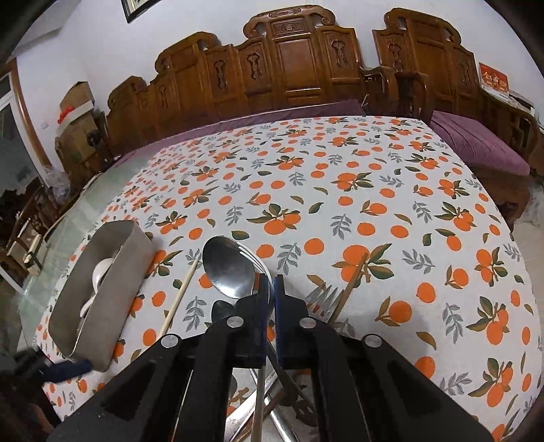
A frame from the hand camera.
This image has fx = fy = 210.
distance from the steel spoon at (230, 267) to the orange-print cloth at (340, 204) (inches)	6.4
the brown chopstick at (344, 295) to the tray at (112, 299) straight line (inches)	9.8
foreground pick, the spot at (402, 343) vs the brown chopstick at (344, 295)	spot at (402, 343)
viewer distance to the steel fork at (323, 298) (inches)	6.8
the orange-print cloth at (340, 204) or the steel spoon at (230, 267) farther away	orange-print cloth
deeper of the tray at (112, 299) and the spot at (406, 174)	spot at (406, 174)
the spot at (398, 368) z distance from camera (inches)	1.8
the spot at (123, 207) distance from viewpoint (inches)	16.0
